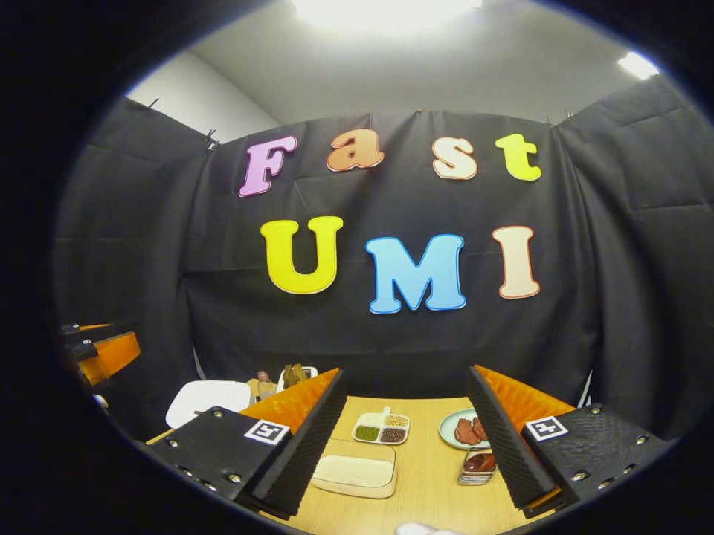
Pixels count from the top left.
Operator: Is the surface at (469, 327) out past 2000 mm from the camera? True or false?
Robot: false
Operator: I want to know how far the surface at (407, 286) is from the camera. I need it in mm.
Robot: Close to 804 mm.
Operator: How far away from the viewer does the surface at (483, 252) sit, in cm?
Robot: 76.1 cm.
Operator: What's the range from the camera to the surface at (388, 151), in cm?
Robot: Close to 85.6 cm.
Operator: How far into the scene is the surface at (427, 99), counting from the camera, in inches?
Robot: 56.8 in, roughly.
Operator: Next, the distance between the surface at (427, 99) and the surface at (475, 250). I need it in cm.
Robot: About 166.5 cm.
